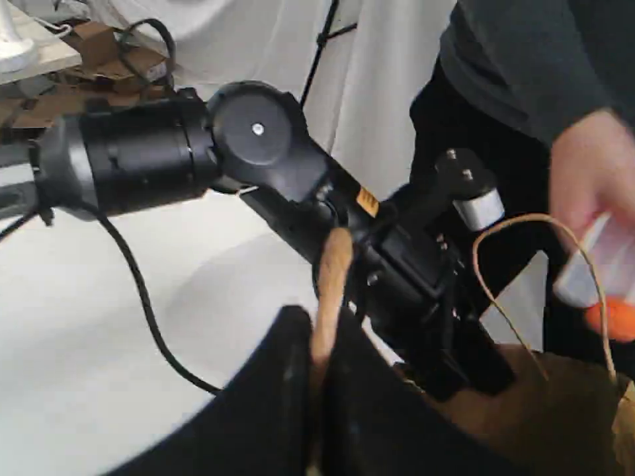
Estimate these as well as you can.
Operator: Tell me the distance from the viewpoint to the spot at (196,336).
Robot: 72.0cm.
Operator: Tell me the distance from the viewpoint to the spot at (65,262).
Robot: 81.4cm.
Operator: Tell me the distance from the viewpoint to the spot at (102,333).
Robot: 72.0cm.
